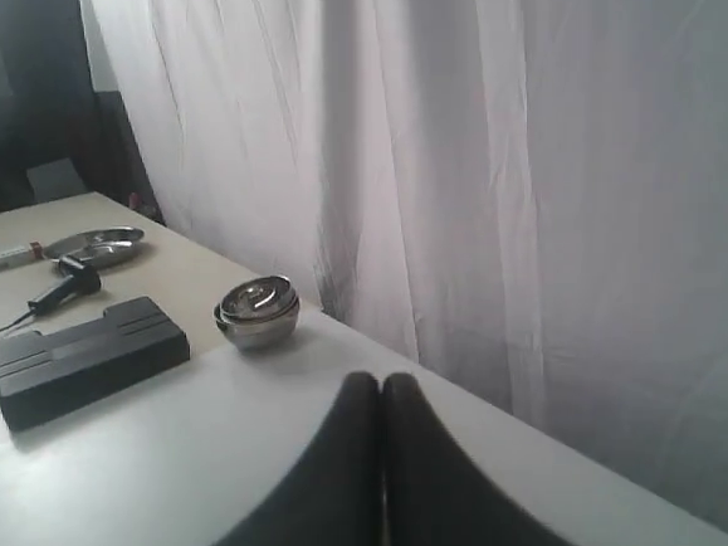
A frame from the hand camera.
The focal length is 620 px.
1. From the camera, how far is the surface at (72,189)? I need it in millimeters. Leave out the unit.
2472
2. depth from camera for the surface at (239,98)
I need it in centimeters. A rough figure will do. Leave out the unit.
132
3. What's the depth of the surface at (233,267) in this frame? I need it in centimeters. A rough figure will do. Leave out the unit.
149
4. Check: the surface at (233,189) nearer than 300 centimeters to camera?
Yes.
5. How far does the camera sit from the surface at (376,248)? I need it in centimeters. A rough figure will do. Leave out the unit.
112
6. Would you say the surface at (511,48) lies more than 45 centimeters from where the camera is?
Yes.
